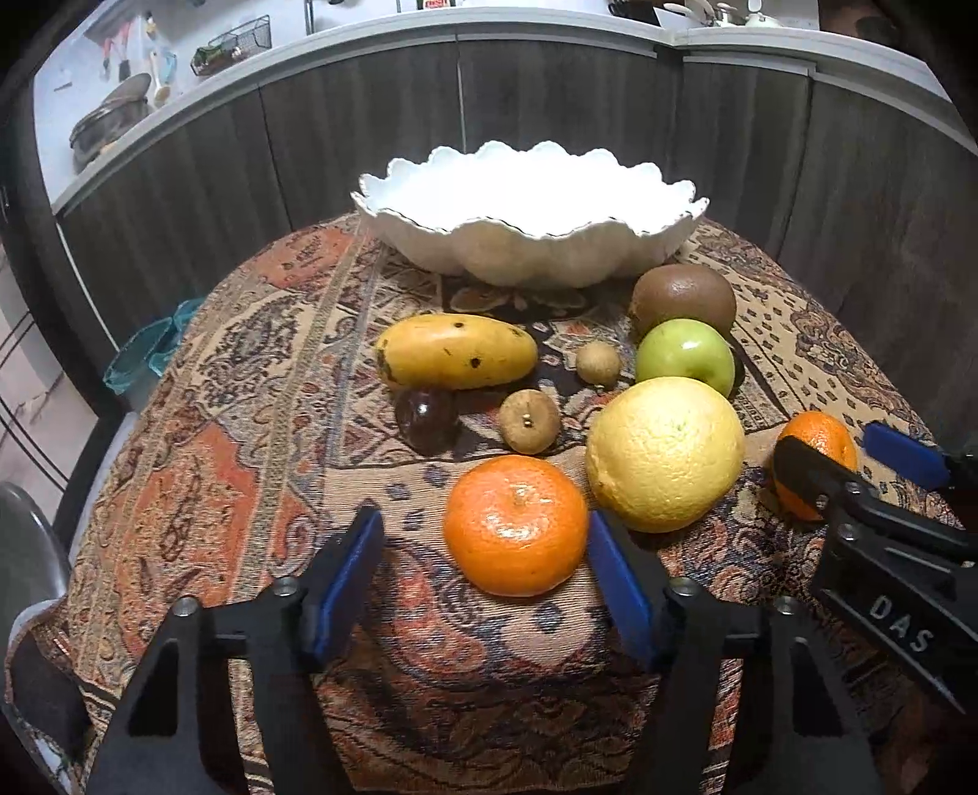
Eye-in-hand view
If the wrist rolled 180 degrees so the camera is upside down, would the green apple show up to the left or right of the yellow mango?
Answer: left
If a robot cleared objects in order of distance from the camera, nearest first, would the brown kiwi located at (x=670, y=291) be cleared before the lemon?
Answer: no
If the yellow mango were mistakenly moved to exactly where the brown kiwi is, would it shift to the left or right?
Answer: right
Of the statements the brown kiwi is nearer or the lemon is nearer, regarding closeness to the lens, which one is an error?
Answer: the brown kiwi is nearer
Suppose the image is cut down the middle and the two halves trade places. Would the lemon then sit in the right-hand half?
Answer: no
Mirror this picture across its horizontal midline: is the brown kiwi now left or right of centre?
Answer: right
